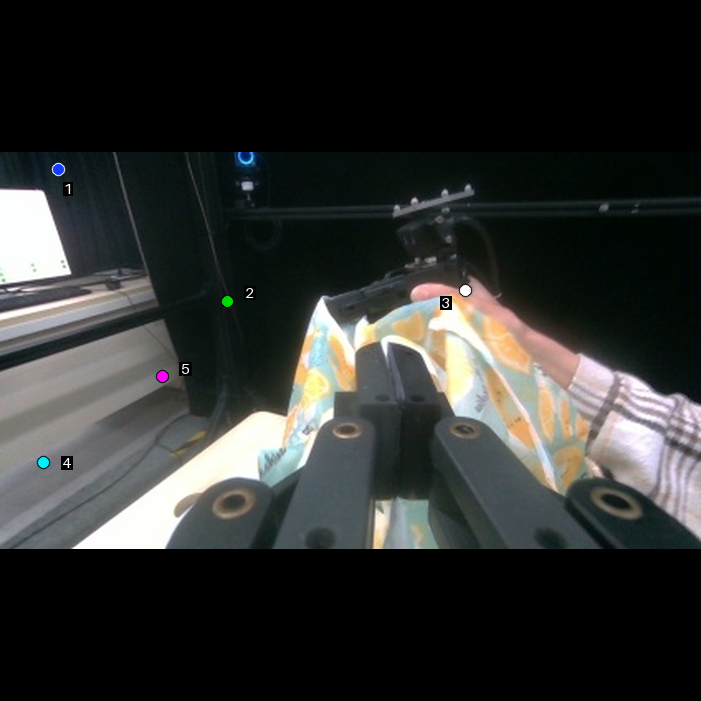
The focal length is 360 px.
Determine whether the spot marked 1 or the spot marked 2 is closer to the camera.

spot marked 2

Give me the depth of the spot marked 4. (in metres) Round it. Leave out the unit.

1.6

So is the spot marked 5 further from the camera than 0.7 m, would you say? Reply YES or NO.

YES

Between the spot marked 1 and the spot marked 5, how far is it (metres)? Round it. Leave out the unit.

0.9

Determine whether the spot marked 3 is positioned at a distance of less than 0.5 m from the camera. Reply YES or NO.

YES

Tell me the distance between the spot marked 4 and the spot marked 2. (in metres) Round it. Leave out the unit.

1.2

